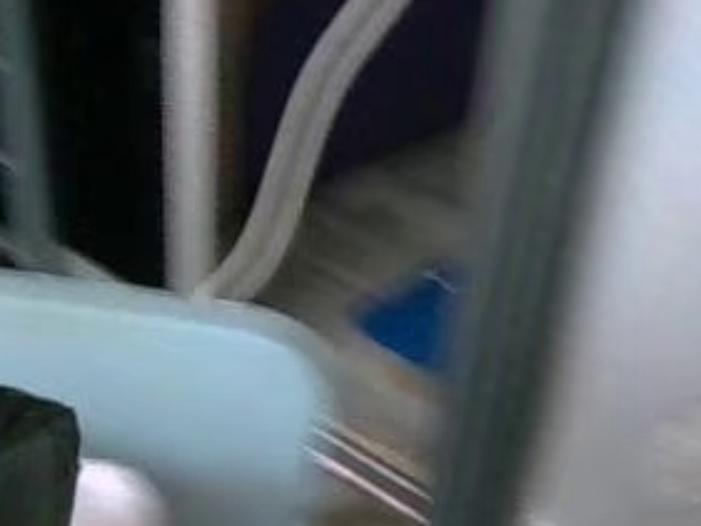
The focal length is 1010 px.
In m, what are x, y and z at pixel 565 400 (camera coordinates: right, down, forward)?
(0.192, 0.124, 0.906)

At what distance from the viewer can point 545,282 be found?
865 millimetres

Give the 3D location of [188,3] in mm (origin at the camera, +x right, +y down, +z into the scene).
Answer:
(-167, -263, 1059)

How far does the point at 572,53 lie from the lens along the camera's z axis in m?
0.779

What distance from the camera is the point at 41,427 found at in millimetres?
91

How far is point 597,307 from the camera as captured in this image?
86.2 centimetres

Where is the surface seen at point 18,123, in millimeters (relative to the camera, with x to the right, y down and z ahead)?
(-367, -152, 1125)

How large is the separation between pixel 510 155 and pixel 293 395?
1.317 feet

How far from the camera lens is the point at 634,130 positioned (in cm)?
79.3

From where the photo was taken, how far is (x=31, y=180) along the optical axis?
1.155m

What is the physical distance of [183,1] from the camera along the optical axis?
1063 millimetres

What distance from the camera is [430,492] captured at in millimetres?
1002

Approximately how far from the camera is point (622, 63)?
76.9 centimetres
